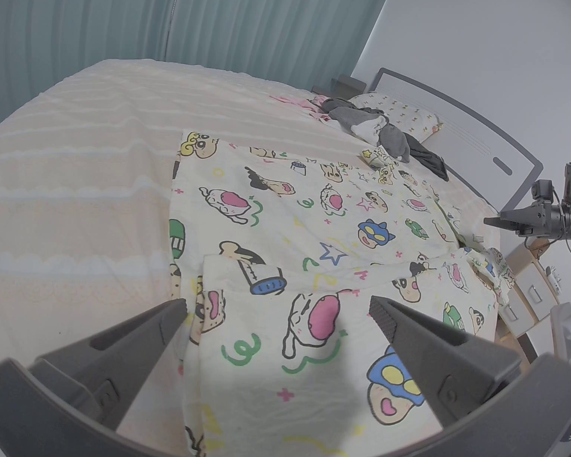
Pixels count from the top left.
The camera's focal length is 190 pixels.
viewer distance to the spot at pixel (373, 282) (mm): 146
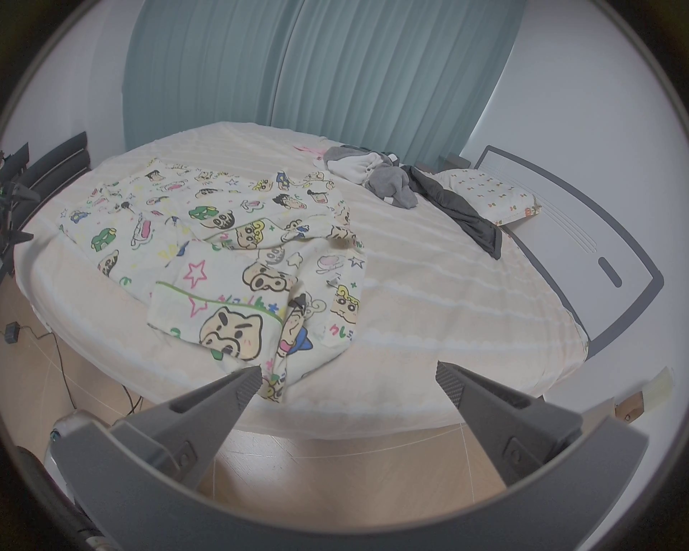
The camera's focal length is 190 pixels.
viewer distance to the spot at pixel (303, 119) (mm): 1157
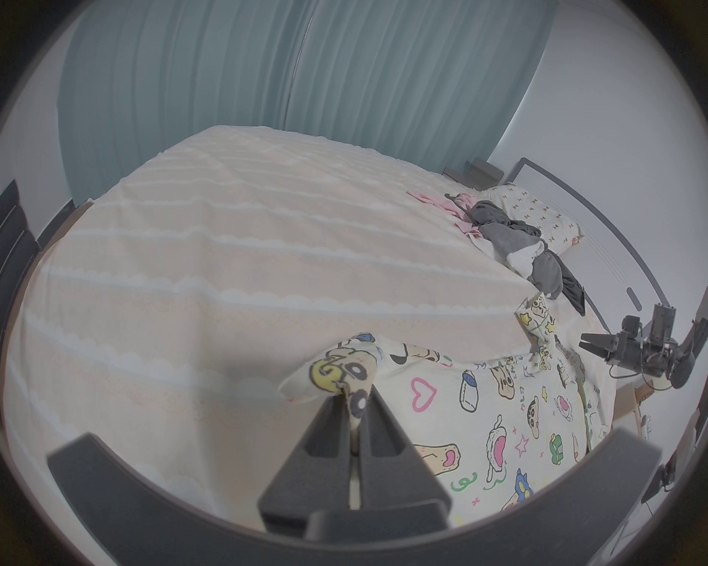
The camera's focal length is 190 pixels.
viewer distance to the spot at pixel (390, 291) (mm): 216
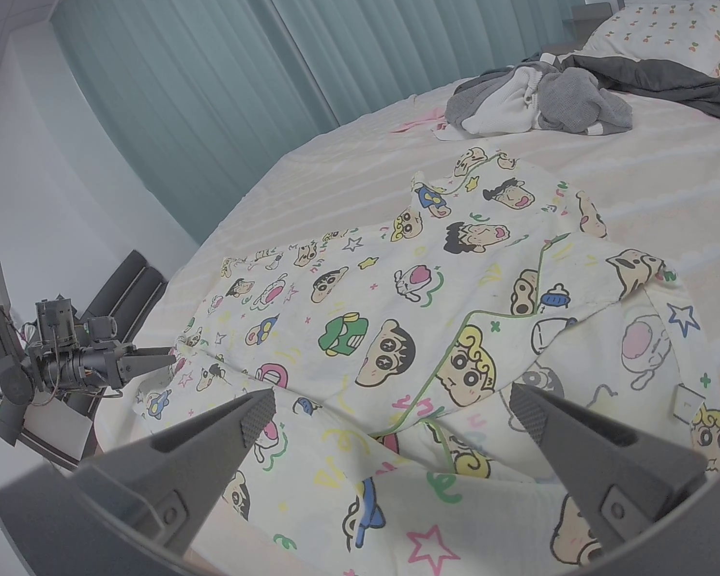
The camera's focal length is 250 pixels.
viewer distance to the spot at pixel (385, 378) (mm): 163
